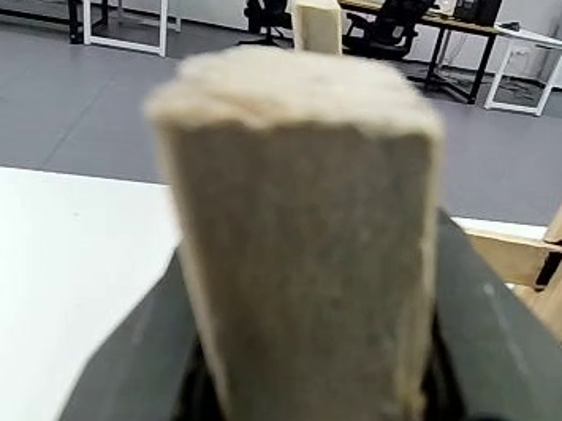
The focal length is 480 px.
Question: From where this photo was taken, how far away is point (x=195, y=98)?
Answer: Close to 2.0 inches.

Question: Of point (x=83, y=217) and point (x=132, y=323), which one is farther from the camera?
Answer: Looks like point (x=83, y=217).

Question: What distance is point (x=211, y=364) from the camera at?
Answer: About 2.4 inches from the camera.

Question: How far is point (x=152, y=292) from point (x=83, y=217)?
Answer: Around 15.2 inches, point to point.

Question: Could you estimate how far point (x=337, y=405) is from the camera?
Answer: Somewhere near 2.4 inches.

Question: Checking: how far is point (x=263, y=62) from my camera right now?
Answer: Its depth is about 2.4 inches.

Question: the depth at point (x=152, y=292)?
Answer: Looks like 2.6 inches.

